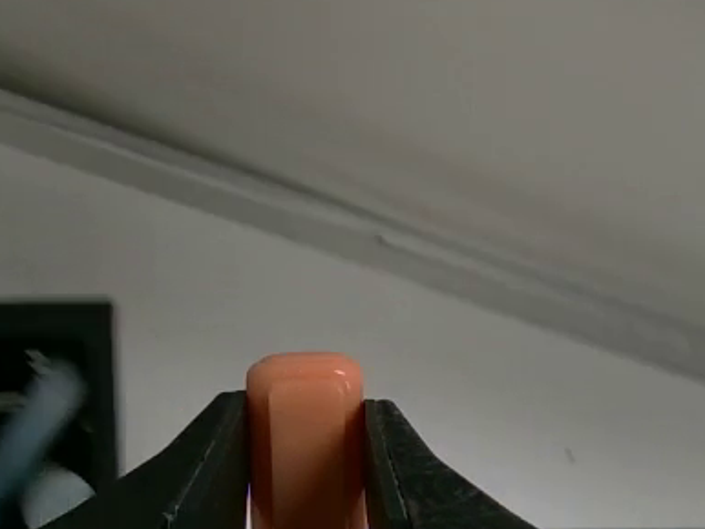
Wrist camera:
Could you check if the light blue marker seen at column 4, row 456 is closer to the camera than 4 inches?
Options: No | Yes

No

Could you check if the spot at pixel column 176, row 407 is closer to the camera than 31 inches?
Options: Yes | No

Yes

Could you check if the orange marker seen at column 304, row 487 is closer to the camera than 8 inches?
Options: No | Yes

Yes

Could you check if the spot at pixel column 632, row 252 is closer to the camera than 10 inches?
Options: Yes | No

No

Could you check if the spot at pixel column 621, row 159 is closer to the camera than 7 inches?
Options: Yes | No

No

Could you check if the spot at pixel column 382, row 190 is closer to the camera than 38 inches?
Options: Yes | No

Yes

